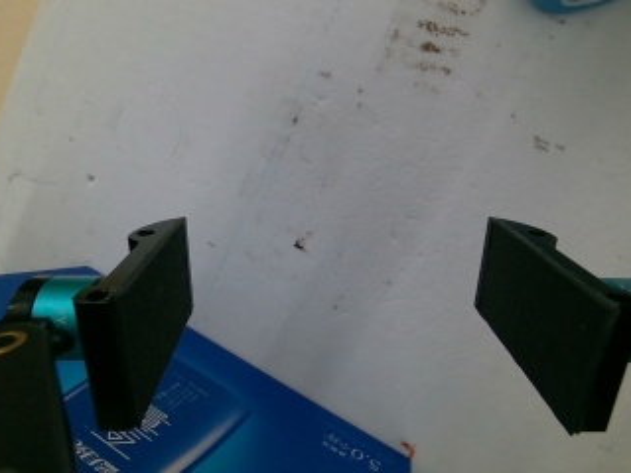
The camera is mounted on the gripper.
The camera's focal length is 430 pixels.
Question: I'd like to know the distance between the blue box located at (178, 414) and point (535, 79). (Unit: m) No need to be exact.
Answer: About 0.25 m.

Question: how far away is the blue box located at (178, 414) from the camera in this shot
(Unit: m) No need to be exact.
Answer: The depth is 0.19 m.

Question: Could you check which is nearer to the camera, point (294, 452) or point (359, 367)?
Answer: Going with point (294, 452).

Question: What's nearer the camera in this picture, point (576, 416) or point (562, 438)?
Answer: Point (576, 416), it seems.

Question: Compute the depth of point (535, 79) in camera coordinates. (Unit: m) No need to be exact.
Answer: Point (535, 79) sits about 0.23 m away.

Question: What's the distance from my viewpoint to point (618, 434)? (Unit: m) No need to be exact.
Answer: Its depth is about 0.23 m.

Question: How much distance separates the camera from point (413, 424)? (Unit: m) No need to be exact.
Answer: Close to 0.25 m.

